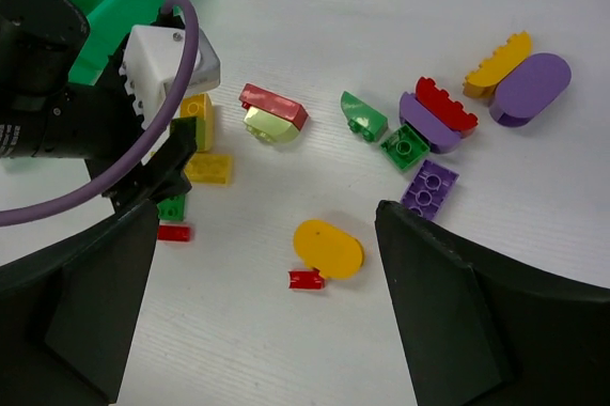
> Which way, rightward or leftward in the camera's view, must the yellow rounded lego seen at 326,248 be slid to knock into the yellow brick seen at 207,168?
Leftward.
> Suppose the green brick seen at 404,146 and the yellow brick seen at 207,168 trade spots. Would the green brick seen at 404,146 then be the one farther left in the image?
Yes.
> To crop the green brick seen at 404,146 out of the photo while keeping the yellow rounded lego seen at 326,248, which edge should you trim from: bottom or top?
Top.
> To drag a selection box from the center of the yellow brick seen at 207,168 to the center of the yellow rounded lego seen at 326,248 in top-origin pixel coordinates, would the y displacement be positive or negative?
Positive.
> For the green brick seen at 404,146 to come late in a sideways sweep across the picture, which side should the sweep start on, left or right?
Left.
